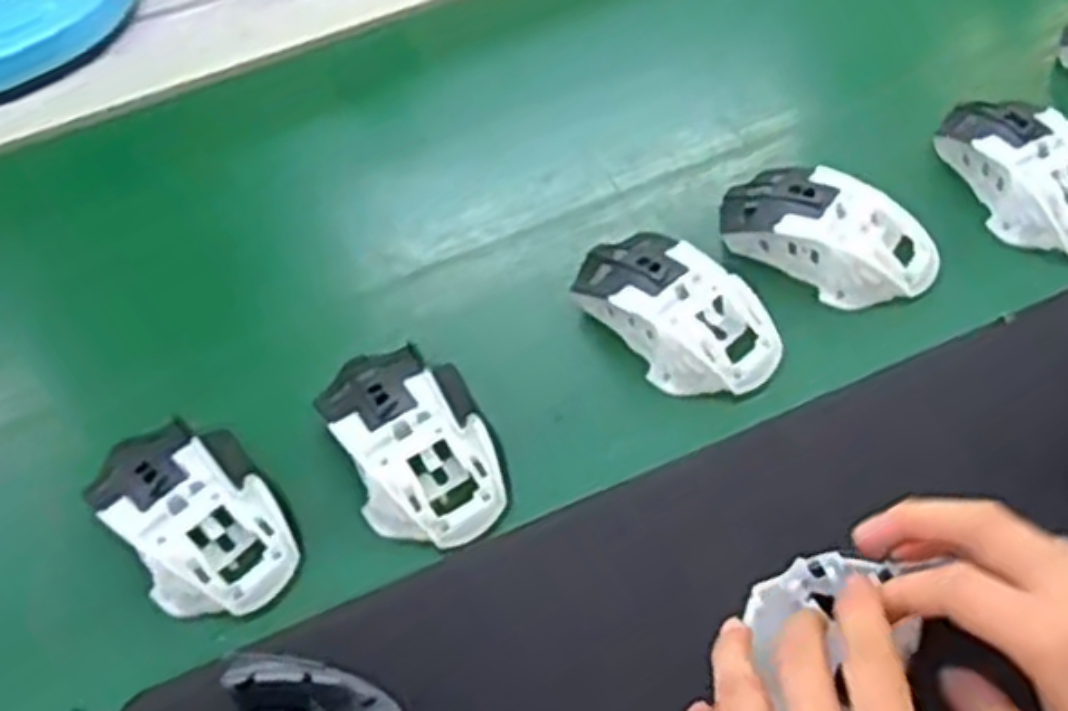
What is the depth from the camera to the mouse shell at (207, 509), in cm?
51.0
